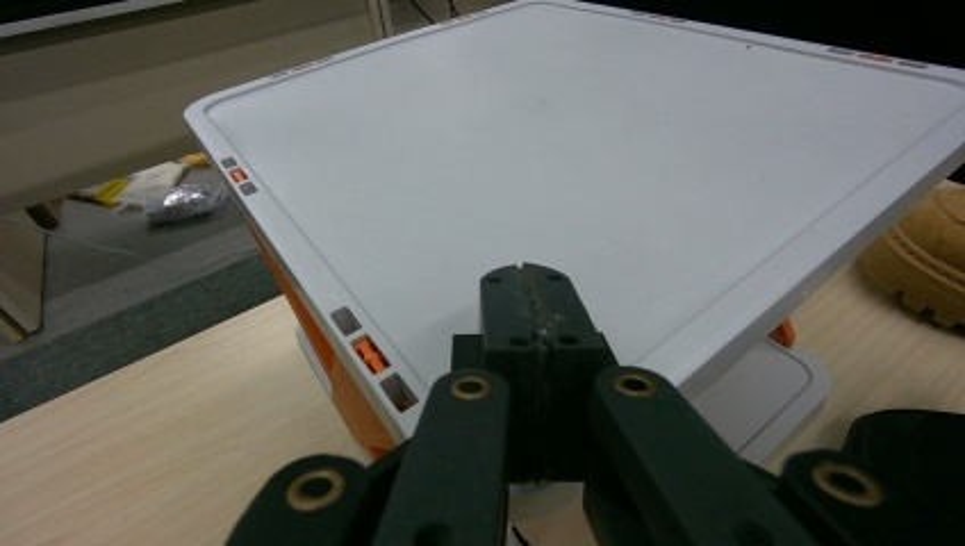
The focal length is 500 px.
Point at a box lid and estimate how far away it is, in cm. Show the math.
Location: (638, 160)
Edges: (239, 201), (924, 190)
Apparent span = √((924 − 239)² + (201 − 190)²) = 685 px
Actual span ≈ 21.5 cm
Depth = focal length × actual span ÷ apparent span = 500 × 21.5 ÷ 685 = 15.7 cm
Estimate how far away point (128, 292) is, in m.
1.326
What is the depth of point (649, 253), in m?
0.117
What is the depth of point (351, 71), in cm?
25.8
